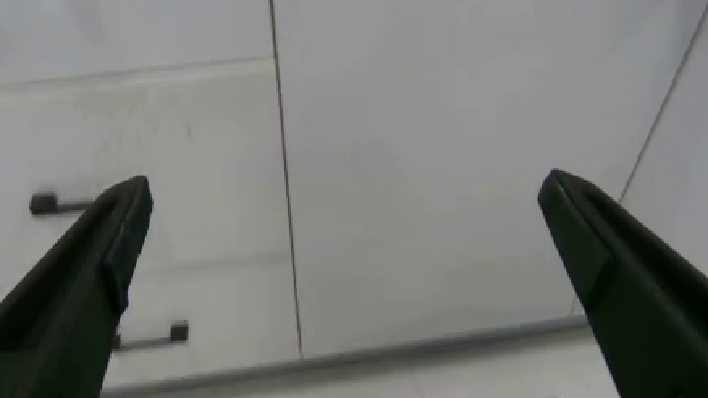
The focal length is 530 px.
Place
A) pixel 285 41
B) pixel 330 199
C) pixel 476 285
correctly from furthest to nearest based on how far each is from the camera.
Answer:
pixel 476 285 > pixel 330 199 > pixel 285 41

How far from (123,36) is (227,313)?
34.0 cm

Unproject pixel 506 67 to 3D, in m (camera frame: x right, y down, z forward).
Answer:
(0.138, -0.120, 0.501)

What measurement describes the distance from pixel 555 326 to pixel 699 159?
1.151 feet

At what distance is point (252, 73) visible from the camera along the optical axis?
0.448 m

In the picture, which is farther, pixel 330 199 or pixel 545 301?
pixel 545 301

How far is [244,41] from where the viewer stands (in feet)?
1.410

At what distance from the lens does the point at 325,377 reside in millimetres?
797

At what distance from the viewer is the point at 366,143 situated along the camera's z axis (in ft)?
1.690

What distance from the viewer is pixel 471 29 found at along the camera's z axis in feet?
1.544

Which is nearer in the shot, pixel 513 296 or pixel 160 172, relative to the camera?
pixel 160 172

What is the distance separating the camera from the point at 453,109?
0.515 m

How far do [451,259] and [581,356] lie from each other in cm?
36.1

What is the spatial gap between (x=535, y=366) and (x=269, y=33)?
0.663 metres

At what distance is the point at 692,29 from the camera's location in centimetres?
52.4

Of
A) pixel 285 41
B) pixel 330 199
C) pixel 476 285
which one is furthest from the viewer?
pixel 476 285

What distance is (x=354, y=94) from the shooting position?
481 millimetres

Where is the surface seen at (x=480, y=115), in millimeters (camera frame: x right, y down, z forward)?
(121, -80, 527)

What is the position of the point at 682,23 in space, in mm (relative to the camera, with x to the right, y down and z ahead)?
(301, -161, 518)

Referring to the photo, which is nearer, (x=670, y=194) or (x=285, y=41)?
(x=285, y=41)

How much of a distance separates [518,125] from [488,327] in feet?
1.070

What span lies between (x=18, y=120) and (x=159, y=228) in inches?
6.35

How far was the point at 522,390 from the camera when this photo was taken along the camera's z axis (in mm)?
803
